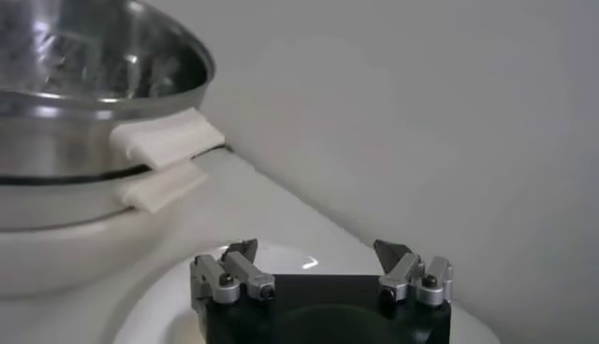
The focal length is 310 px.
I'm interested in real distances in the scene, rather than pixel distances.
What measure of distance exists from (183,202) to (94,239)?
0.162 metres

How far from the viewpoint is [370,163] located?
52.5 centimetres

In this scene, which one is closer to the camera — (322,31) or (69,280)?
(69,280)

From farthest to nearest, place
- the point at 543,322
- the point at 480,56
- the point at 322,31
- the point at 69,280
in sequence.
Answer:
the point at 543,322
the point at 322,31
the point at 480,56
the point at 69,280

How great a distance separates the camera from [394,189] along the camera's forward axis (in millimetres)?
523

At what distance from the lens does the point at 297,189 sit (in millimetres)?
594

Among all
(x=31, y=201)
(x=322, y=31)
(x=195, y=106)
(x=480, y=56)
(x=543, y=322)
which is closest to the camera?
(x=31, y=201)

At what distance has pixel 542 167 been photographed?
1.384ft

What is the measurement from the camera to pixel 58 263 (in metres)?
0.318

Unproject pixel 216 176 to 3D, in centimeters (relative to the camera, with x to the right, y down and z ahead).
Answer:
(-14.5, 0.1, 52.3)

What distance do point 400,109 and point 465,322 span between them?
1.166 feet

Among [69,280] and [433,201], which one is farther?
[433,201]

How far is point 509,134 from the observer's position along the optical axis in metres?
0.420

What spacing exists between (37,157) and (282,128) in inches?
15.63

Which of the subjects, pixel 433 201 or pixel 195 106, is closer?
pixel 195 106

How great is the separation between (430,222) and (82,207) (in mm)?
475

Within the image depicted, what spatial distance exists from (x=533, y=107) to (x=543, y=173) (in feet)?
0.315

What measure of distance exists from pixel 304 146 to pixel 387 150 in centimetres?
14.8

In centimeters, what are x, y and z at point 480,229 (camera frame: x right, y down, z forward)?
(28.0, 8.5, 48.6)

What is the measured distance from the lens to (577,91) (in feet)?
1.228

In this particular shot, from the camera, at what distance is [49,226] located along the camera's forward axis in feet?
0.820

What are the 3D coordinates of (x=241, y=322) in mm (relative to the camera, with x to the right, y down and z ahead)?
(-25, 61, 128)

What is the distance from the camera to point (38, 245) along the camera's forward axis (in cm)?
25.4
